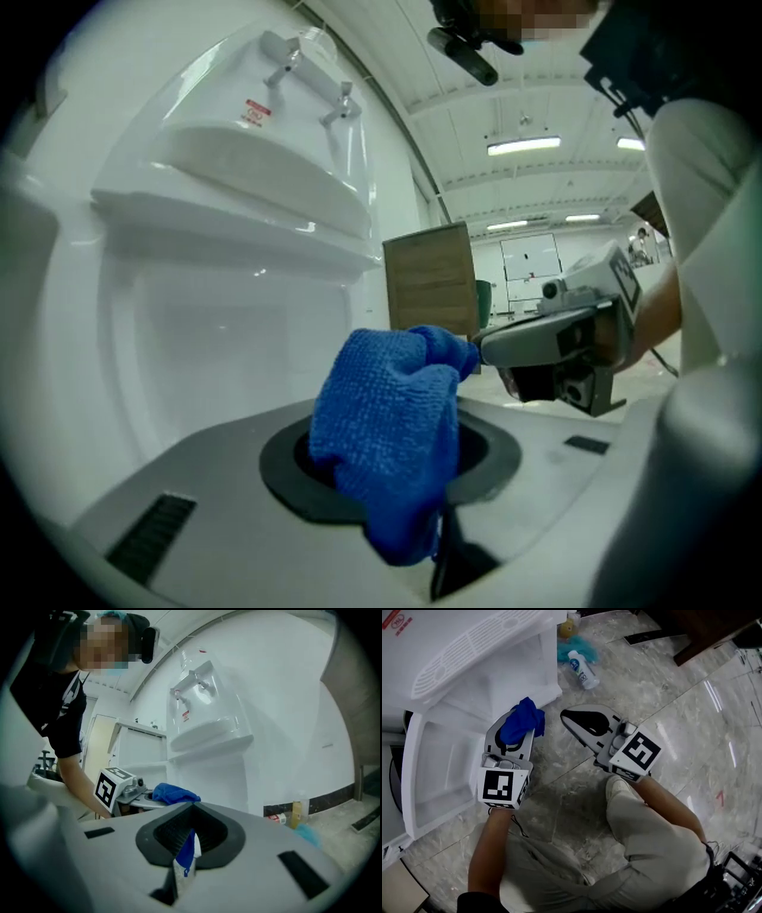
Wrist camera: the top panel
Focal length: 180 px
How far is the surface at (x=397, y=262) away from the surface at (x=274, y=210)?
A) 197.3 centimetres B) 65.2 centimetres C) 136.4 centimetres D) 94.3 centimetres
D
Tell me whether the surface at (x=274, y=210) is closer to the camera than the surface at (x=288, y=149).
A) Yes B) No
B
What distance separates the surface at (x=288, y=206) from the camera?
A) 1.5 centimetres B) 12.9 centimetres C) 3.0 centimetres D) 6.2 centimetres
B
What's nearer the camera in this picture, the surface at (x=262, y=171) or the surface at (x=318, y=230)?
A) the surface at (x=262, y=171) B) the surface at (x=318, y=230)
A
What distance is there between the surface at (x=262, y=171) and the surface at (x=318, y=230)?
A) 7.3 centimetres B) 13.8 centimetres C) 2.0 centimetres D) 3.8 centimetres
A
